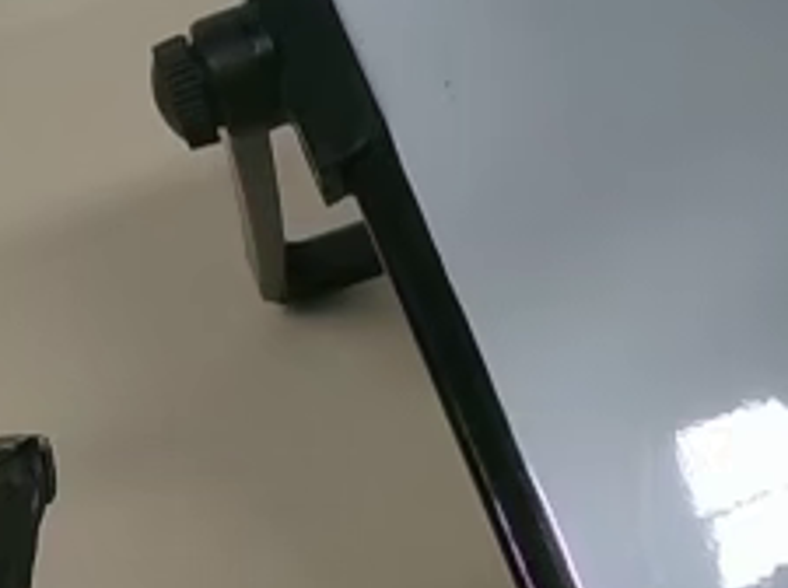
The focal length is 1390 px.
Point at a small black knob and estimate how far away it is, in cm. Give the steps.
Location: (180, 78)
Endpoints: (168, 39), (199, 147)
Apparent size = sqrt((199 - 168)^2 + (147 - 39)^2) = 112 px
True size: about 1.2 cm
Distance from the camera = focal length * true size / apparent size = 1390 * 1.2 / 112 = 14.9 cm
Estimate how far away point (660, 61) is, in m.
0.15
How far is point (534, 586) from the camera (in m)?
0.12
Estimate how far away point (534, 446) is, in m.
0.13
